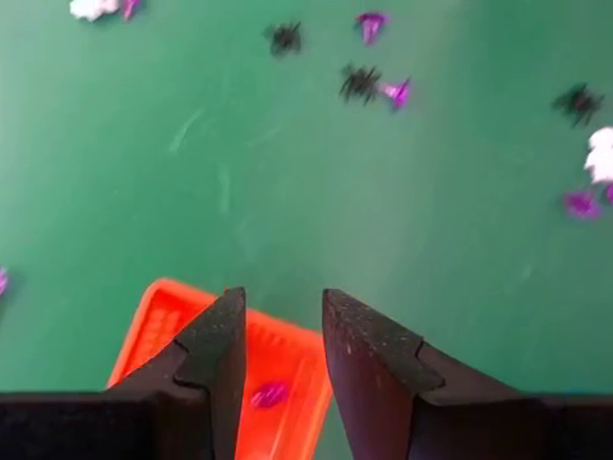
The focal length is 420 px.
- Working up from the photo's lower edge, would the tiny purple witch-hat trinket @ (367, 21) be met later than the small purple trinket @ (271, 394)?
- yes
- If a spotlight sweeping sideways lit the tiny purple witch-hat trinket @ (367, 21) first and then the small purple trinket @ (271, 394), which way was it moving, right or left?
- left
